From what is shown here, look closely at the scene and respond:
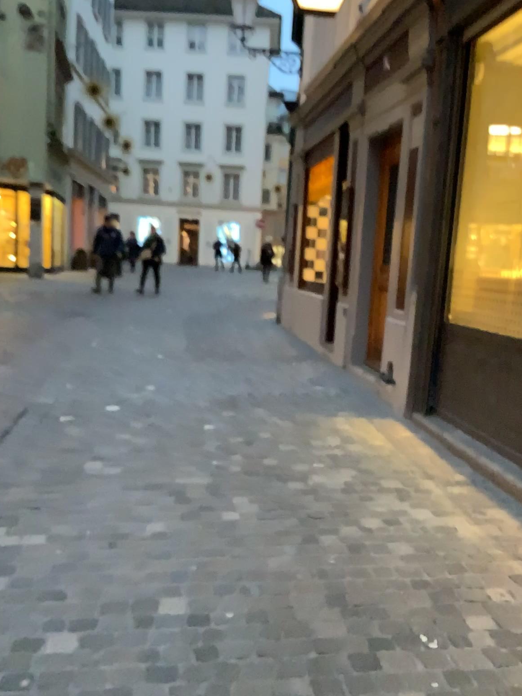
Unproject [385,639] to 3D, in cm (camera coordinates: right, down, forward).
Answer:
(40, 93, 228)

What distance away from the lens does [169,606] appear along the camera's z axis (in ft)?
8.07

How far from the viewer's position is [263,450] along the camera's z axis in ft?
14.1

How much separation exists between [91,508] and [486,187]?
120 inches

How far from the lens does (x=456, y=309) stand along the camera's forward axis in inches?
190

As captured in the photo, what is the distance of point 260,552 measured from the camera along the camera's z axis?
291 cm

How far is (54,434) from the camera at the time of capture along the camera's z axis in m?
4.49

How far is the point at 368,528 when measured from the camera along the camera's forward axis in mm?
3169

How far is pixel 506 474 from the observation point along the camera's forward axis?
12.7 ft

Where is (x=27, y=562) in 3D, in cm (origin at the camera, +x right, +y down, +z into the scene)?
(-89, 82, 277)

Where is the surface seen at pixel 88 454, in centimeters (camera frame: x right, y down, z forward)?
(-98, 61, 412)

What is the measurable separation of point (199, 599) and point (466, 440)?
8.22 ft

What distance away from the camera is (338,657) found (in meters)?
2.17

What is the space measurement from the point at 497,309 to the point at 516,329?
387 millimetres

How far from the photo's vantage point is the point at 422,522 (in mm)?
3264
